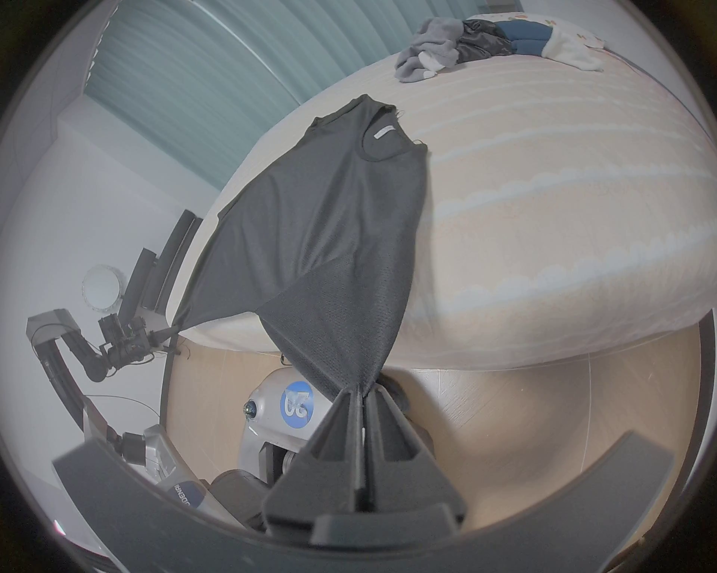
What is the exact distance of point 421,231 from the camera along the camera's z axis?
15.0 centimetres

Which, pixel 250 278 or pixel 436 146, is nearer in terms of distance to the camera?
pixel 436 146

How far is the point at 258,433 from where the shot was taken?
1.169ft

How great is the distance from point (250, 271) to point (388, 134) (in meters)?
0.289

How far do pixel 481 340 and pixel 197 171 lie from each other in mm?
3189

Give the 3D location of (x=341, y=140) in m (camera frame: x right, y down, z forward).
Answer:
(-0.028, -0.250, 0.283)

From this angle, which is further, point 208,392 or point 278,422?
point 208,392

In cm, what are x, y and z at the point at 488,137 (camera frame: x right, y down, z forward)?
(13.9, -16.0, 14.9)

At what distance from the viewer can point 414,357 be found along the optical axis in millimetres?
194

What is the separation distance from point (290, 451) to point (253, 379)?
60.5 centimetres

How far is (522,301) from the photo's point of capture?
105mm

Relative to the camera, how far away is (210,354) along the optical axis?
1.159 m

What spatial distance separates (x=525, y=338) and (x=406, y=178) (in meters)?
0.181

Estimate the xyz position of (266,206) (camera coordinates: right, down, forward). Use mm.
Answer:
(-176, -154, 332)

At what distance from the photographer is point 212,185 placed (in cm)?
209.9

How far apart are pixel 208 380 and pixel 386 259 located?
1540 mm

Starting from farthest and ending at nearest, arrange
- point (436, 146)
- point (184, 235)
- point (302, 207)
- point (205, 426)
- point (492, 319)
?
point (184, 235), point (205, 426), point (302, 207), point (436, 146), point (492, 319)

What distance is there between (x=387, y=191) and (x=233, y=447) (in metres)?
1.272

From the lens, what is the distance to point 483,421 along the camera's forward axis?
363 millimetres

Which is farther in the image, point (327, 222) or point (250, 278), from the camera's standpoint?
point (250, 278)

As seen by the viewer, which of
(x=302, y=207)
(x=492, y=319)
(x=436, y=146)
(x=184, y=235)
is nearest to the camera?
(x=492, y=319)

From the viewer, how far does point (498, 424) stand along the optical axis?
34.0cm

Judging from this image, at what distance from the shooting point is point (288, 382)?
37.3 cm
